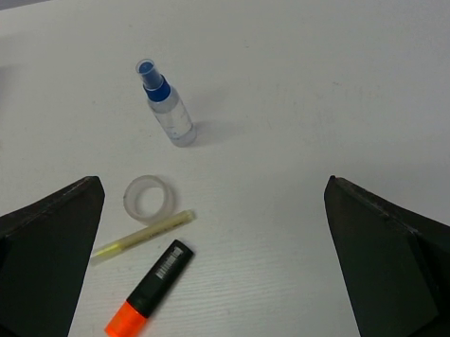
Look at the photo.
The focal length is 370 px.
Q1. In which lateral direction, left or right, does the blue-capped bottle sit relative to the gripper?
A1. Left, I think.

Q2. From where this photo was taken, how far away is the orange highlighter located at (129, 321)?
A2. Looks like 13.3 inches.

Q3. The orange highlighter on the left side of the tool? (yes/no)
A3. yes

Q4. Distance the end effector must still advance to draw level with the blue-capped bottle?
A4. 6.8 inches along the approach axis.

